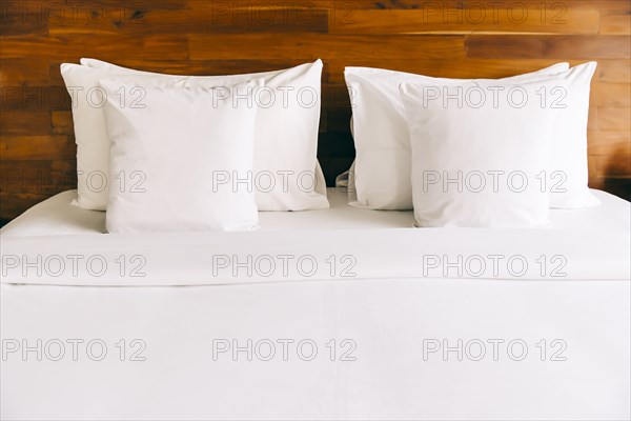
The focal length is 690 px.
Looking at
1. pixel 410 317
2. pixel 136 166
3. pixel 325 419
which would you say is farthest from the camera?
pixel 136 166

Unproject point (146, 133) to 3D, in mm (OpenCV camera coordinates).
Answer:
(-511, -234, 2078)

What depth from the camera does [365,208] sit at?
2.41 meters

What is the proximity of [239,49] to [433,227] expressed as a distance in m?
1.14

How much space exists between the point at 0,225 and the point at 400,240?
182cm

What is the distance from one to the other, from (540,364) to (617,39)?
1.83m

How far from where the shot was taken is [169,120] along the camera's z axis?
82.1 inches

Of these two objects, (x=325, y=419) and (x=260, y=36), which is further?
(x=260, y=36)

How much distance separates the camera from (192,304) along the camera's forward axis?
1.62 m

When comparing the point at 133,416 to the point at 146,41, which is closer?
the point at 133,416

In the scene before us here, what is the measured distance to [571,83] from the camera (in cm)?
242

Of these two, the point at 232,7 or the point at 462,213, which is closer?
the point at 462,213

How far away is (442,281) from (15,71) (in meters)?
1.92

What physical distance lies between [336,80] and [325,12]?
0.26m

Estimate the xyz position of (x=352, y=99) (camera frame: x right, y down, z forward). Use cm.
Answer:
(13, -39, 243)

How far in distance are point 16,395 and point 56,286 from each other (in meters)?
0.44

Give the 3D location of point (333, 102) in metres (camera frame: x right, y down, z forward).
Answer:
(0.07, -0.43, 2.72)

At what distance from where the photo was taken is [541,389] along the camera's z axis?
130cm

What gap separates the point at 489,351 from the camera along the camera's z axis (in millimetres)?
1411

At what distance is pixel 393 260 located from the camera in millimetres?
1744

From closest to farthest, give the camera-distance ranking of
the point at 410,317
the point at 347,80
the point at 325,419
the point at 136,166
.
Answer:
the point at 325,419 < the point at 410,317 < the point at 136,166 < the point at 347,80

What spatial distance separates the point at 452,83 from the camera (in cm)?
238

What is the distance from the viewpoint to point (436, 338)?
1451 millimetres
